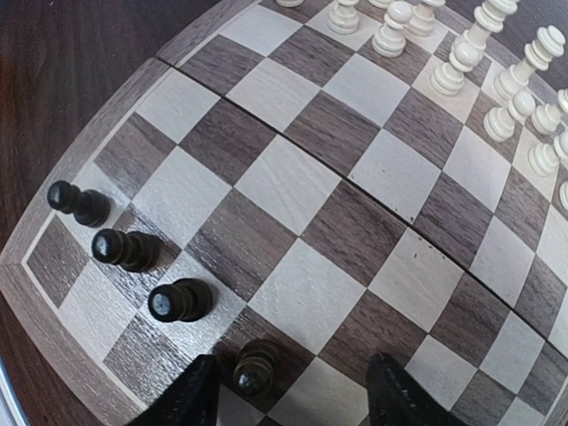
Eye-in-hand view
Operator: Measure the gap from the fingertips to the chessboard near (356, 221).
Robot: 5.8 centimeters.
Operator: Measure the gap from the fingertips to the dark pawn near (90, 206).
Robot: 9.5 centimeters.
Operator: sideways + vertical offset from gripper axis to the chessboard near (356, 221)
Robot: Right by 2.3 centimeters / up by 4.0 centimeters.
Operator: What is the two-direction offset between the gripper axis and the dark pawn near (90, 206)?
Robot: Left by 7.7 centimeters / up by 4.9 centimeters.
